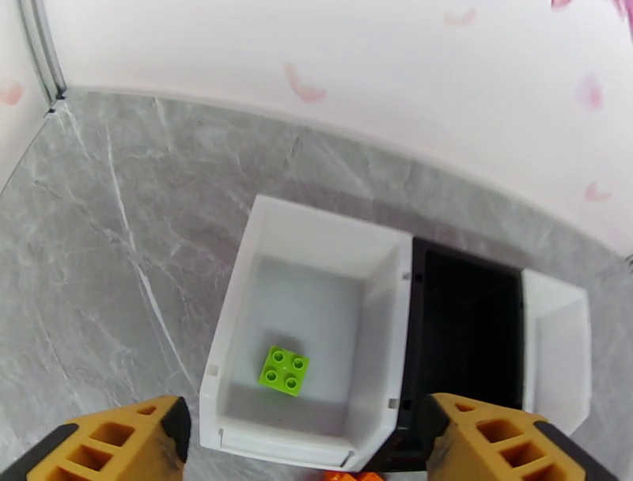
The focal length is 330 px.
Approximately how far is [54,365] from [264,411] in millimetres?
200

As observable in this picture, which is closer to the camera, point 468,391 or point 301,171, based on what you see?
point 468,391

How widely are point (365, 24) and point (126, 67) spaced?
0.32 meters

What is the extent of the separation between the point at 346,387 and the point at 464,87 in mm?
334

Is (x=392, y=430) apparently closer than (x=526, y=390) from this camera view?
Yes

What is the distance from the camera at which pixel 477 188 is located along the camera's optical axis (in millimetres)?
394

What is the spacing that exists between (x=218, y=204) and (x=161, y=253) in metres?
0.07

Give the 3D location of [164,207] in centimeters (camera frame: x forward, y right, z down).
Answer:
(30.3, -13.9, -4.2)

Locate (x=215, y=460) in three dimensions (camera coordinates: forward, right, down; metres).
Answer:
(0.220, -0.074, 0.170)

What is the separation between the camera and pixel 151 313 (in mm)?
261

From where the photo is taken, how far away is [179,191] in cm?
31.3

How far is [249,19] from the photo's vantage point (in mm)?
284

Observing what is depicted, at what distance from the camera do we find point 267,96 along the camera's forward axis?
1.246ft

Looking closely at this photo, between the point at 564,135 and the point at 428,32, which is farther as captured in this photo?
the point at 564,135

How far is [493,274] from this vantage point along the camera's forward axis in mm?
254

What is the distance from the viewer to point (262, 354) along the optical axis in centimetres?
26.3

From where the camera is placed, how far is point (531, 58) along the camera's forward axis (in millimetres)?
242
